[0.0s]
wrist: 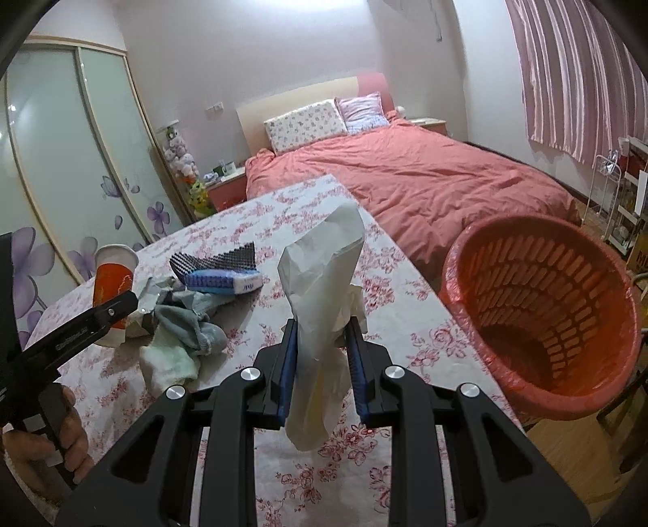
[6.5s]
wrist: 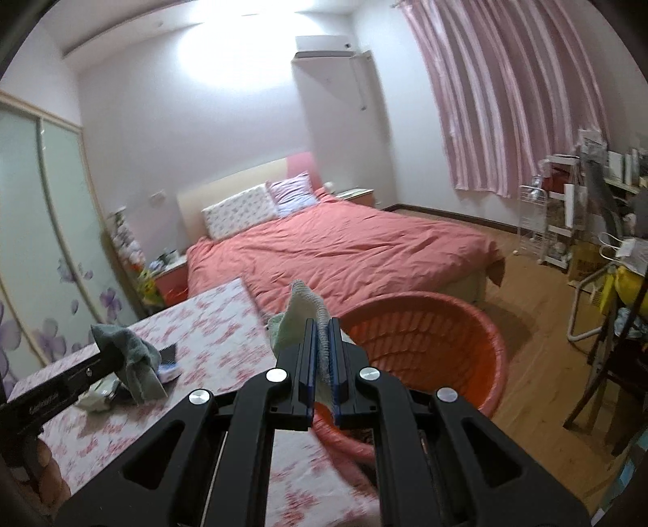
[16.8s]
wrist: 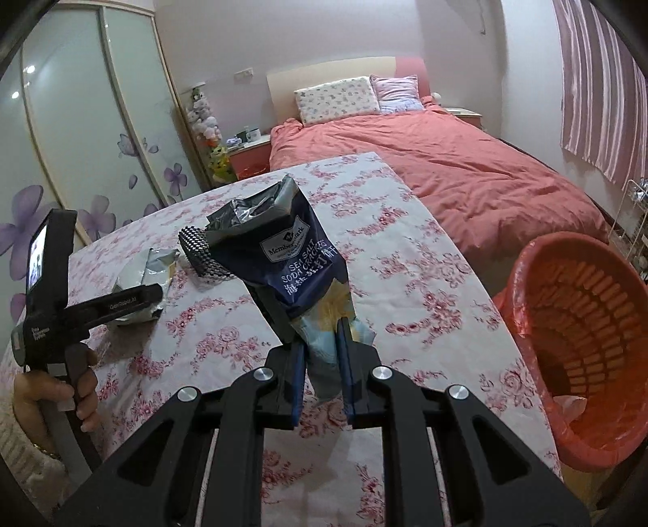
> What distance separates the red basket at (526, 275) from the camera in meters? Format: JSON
{"result_m": 0.178}
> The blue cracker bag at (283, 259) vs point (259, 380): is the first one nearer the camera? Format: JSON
{"result": false}
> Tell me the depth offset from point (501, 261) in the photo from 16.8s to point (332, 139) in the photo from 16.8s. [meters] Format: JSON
{"result_m": 0.840}
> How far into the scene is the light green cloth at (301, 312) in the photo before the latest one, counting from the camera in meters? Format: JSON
{"result_m": 0.127}
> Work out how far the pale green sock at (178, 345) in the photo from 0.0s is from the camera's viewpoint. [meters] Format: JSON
{"result_m": 0.194}
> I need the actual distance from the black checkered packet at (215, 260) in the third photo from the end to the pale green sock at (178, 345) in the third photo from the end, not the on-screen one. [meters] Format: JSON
{"result_m": 0.167}
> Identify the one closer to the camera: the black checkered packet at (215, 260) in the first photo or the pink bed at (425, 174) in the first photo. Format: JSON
{"result": "black checkered packet"}
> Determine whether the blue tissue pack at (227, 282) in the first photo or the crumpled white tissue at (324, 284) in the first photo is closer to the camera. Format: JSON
{"result": "crumpled white tissue"}
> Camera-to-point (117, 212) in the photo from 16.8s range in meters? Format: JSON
{"result_m": 1.018}
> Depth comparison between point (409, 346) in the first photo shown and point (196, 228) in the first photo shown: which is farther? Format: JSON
{"result": "point (196, 228) in the first photo shown"}
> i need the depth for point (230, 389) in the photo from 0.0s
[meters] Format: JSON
{"result_m": 0.065}
